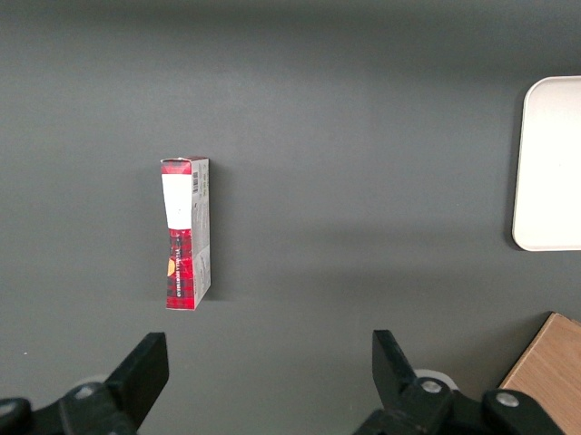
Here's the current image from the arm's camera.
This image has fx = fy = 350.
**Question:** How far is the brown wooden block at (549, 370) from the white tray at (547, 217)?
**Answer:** Around 23.8 cm.

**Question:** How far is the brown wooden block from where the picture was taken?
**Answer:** Around 54.2 cm.

